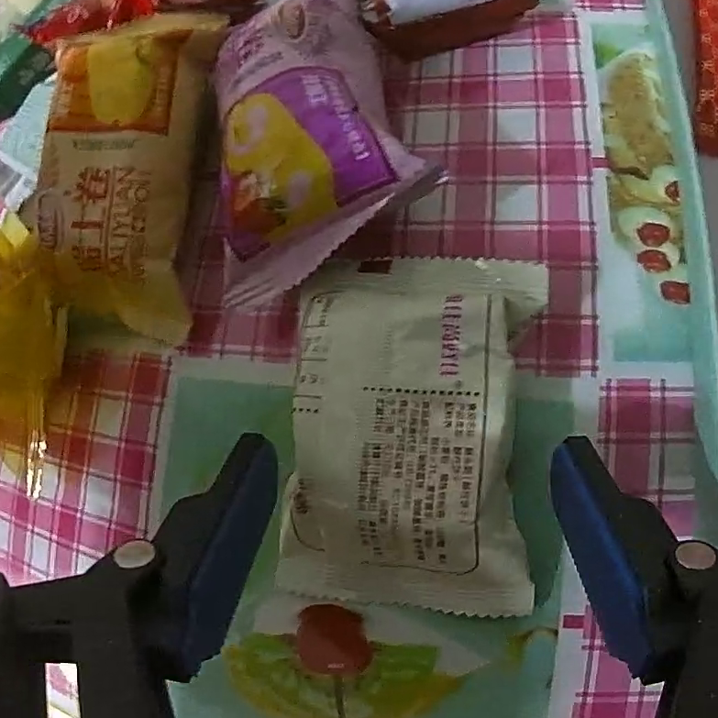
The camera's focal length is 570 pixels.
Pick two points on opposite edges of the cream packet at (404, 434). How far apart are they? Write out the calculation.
Real size ≈ 4.6 cm
Opposite edges: (294, 429), (512, 439)
Apparent size = √((512 - 294)² + (439 - 429)²) = 218 px
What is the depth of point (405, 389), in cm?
11.5
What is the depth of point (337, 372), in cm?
11.9
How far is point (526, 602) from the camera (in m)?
0.12
